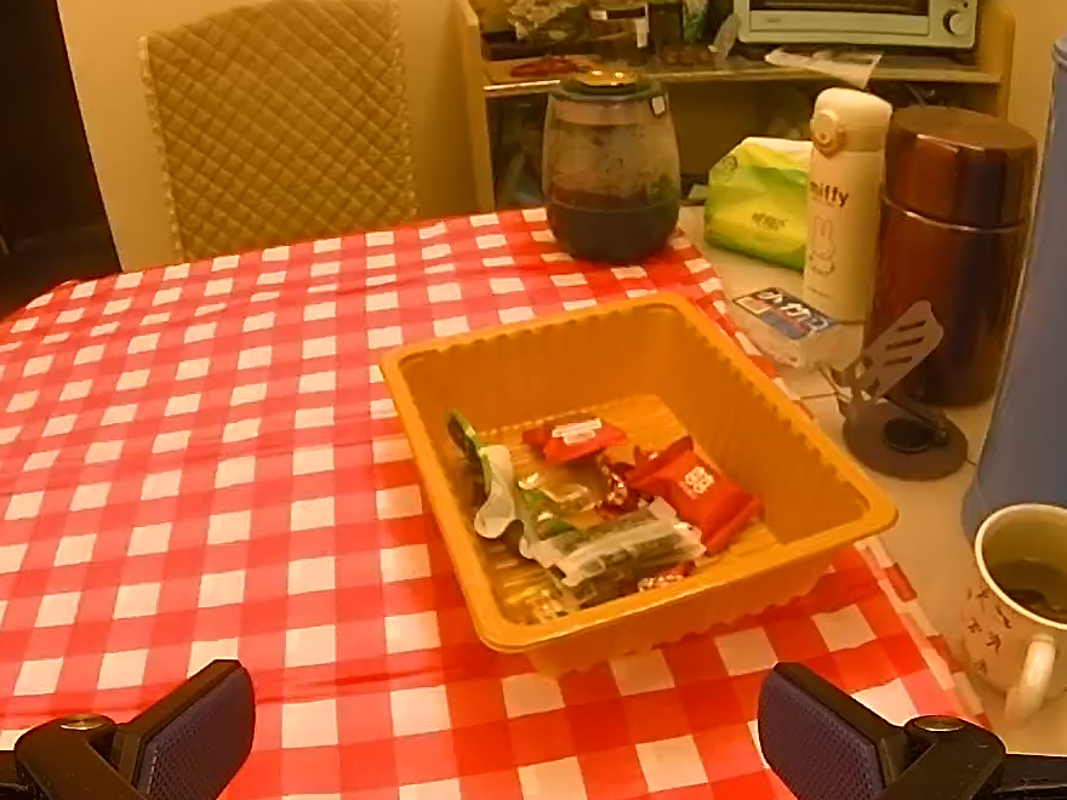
Q: If a scanner bar swept this photo starting at its right side, which would it pass over later, the dark jar or the brown flask?
A: The dark jar
Q: In a left-right mirrored copy of the photo, which side of the white bottle located at (844, 201) is the dark jar on, right or left?
A: Right
